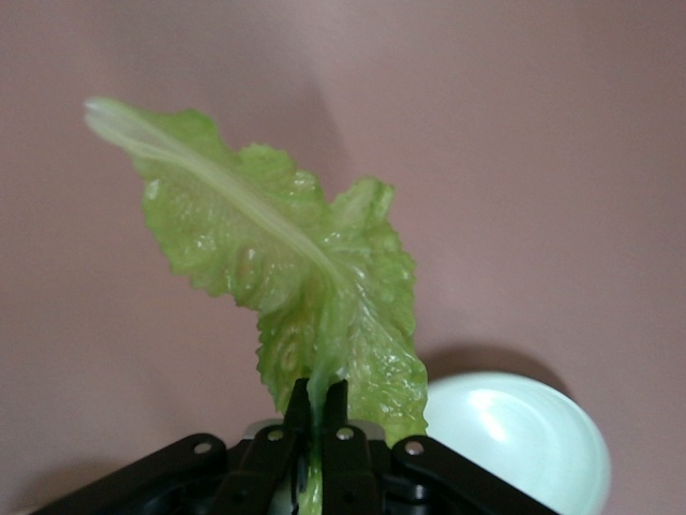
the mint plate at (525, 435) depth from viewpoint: 35.4 cm.
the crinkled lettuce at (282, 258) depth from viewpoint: 15.3 cm.
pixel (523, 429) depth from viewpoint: 35.3 cm.
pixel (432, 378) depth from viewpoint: 35.2 cm.
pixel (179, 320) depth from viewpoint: 34.4 cm.
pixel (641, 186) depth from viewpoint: 30.7 cm.
